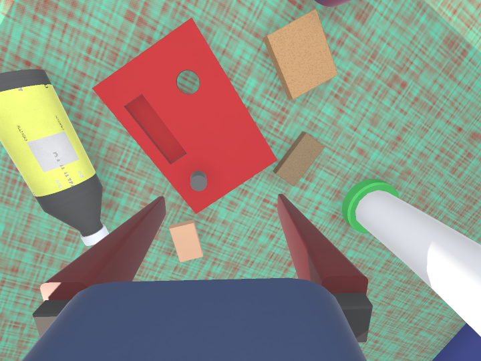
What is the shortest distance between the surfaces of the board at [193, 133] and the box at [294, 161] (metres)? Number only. 0.010
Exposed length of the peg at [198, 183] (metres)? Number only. 0.021
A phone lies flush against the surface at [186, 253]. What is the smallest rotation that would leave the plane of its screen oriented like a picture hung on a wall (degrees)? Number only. 90
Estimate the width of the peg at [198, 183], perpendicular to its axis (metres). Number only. 0.022
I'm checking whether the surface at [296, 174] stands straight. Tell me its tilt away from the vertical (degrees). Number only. 90
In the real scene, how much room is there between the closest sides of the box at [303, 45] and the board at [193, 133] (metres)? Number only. 0.056
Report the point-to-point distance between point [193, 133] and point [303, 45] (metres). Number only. 0.172
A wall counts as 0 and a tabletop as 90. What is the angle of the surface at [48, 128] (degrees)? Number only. 44
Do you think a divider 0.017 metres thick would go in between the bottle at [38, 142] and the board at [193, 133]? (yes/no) Yes.
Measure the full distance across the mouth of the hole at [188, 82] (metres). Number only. 0.028
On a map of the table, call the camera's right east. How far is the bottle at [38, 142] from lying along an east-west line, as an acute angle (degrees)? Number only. 75
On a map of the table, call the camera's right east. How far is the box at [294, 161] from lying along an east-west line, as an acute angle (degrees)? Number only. 54
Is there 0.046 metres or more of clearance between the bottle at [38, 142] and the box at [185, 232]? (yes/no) Yes.
